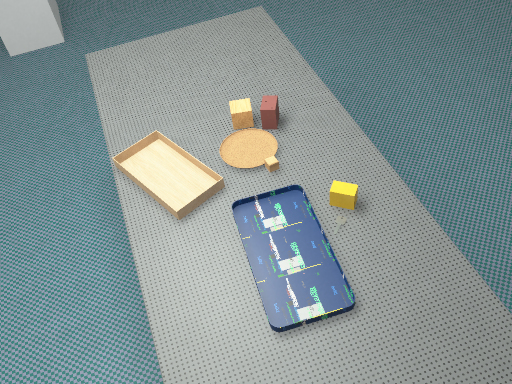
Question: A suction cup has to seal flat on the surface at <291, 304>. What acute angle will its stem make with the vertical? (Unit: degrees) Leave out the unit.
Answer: 0

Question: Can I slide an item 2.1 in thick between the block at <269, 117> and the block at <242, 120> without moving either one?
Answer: no

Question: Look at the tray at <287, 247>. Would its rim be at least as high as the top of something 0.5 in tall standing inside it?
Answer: yes

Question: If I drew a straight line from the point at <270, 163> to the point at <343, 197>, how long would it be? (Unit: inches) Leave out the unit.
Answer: 8.9

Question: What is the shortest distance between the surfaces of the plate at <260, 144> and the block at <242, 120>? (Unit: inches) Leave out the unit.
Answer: 0.7

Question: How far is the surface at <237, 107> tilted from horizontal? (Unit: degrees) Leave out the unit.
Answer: 1

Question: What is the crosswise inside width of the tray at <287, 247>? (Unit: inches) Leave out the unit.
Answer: 7.2

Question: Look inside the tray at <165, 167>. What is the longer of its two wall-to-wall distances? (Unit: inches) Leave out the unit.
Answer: 11.5

